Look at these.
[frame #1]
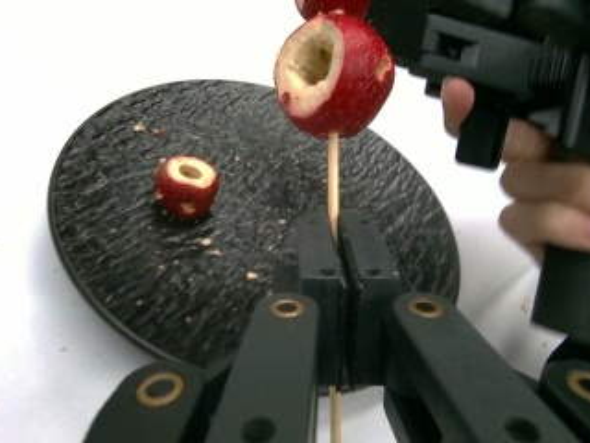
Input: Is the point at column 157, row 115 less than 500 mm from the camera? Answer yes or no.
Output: yes
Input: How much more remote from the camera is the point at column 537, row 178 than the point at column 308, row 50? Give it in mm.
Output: 50
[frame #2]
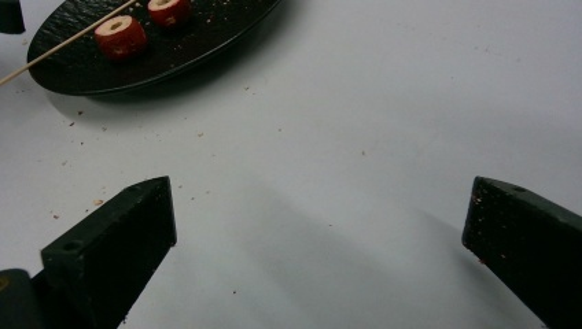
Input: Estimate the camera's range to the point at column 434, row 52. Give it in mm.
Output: 160
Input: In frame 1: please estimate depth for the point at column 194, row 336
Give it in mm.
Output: 147
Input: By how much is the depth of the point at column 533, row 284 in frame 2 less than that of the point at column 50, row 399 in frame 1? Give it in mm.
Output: 71
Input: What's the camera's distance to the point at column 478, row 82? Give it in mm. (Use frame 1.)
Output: 150
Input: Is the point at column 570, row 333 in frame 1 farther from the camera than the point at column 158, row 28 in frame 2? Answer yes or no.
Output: no
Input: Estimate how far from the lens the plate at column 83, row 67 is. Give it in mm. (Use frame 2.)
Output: 204
